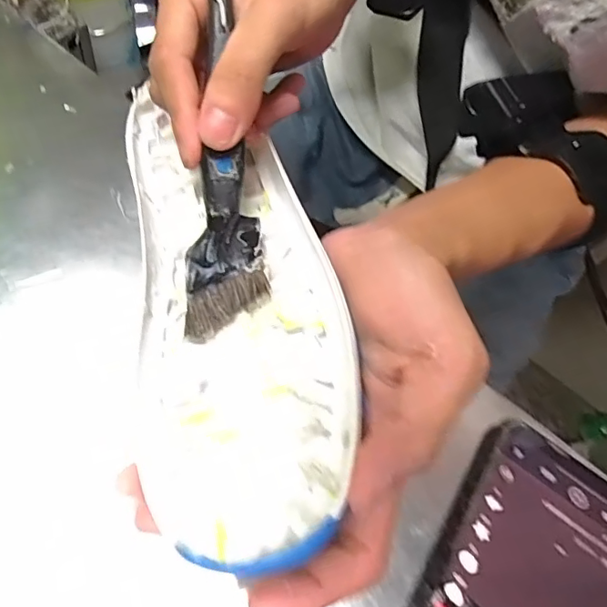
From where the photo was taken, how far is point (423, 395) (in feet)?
0.622

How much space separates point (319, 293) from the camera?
22.5 centimetres

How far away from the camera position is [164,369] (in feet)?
0.702

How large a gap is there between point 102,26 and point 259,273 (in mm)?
348

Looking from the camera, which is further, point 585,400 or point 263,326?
point 585,400

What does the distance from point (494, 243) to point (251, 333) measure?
121mm

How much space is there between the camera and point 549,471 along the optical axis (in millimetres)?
252

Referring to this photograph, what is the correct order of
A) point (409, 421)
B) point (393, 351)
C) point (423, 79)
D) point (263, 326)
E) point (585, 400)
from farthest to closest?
point (585, 400) > point (423, 79) > point (263, 326) > point (393, 351) > point (409, 421)

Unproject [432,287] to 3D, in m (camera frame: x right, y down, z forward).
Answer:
(0.047, -0.008, 0.208)

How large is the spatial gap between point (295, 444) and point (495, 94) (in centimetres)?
21.3

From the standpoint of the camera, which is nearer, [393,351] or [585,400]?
[393,351]

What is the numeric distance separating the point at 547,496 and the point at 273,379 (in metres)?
0.125

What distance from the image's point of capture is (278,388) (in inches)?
8.25

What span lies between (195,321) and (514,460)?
148 mm

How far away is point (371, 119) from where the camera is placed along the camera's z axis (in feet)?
1.497

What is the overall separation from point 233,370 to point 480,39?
0.319 m

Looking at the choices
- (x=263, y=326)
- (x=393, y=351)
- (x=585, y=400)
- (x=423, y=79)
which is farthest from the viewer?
(x=585, y=400)

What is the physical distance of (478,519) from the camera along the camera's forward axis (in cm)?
23.7

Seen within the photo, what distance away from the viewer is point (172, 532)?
18.5 centimetres

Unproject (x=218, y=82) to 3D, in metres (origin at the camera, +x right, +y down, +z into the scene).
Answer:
(-0.034, -0.088, 0.193)

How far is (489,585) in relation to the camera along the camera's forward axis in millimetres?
228

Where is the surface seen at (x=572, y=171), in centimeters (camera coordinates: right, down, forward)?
(13.6, -7.1, 28.6)

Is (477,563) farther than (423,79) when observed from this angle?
No
